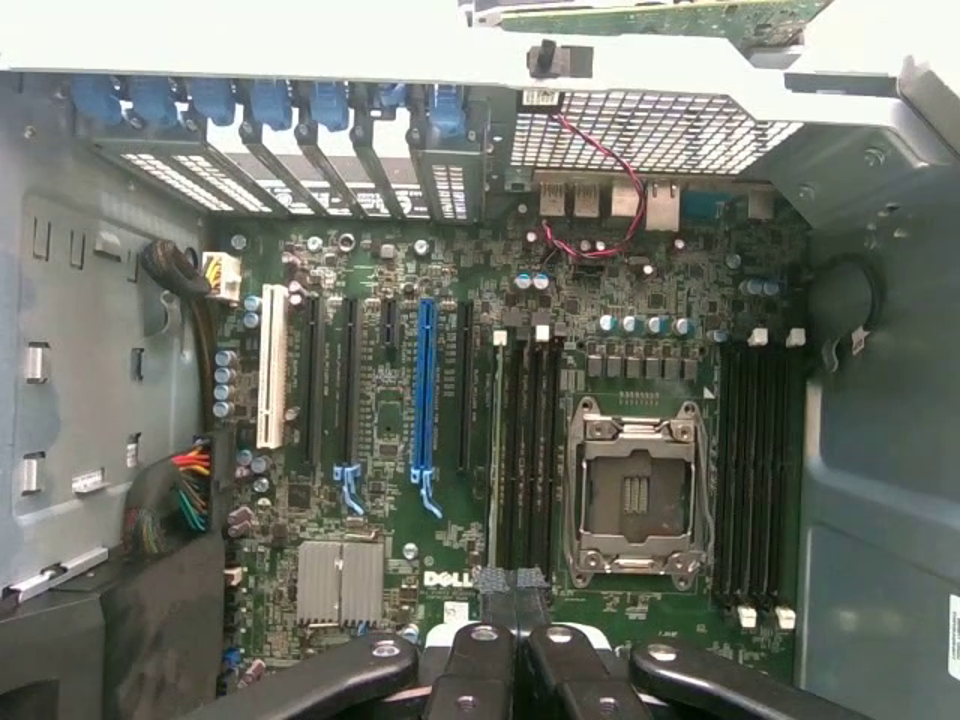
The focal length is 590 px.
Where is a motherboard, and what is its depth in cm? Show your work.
Pixel: (414, 371)
Edge pixels: (239, 441), (735, 438)
Span in pixels = sqrt((735 - 239)**2 + (441 - 438)**2) = 496 px
Actual span ~ 27.2 cm
Depth = focal length * actual span / span in pixels = 590 * 27.2 / 496 = 32.4 cm
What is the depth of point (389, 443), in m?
0.327
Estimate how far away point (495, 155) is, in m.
0.273
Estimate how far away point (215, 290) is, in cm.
30.2
